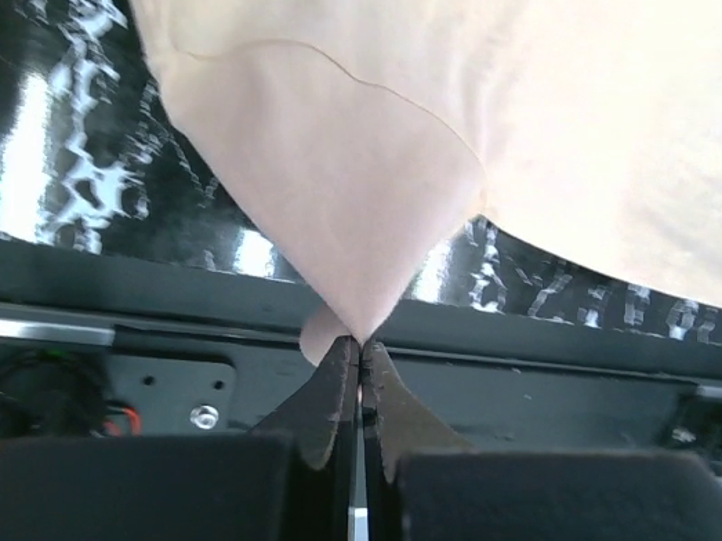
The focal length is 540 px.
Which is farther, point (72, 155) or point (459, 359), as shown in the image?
point (459, 359)

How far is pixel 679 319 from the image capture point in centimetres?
46.6

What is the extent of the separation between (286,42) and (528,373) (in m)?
0.295

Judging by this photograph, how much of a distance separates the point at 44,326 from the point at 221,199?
118mm

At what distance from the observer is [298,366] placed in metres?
0.349

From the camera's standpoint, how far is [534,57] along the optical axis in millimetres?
341

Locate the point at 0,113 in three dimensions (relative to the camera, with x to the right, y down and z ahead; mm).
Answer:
(-173, -75, 261)

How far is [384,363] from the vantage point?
122 mm

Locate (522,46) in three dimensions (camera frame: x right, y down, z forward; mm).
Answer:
(100, -139, 335)

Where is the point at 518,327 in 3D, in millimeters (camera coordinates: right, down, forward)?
(120, 44, 406)

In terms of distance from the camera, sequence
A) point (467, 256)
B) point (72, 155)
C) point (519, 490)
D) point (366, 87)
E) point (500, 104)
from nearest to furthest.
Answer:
1. point (519, 490)
2. point (72, 155)
3. point (366, 87)
4. point (500, 104)
5. point (467, 256)

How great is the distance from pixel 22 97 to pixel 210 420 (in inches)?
7.97

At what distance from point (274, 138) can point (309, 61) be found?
0.154 feet

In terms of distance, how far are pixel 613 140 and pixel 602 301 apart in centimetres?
12.8

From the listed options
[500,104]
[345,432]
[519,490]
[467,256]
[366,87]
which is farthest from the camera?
[467,256]

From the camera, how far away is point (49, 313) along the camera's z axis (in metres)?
0.294

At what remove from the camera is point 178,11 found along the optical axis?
27.4cm

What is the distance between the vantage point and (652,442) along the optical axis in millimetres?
496

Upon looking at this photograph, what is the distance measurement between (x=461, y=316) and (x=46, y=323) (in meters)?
0.261

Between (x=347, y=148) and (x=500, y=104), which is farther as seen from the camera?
(x=500, y=104)

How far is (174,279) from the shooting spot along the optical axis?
1.022 ft

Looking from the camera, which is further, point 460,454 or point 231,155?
point 231,155

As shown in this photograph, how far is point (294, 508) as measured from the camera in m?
0.042
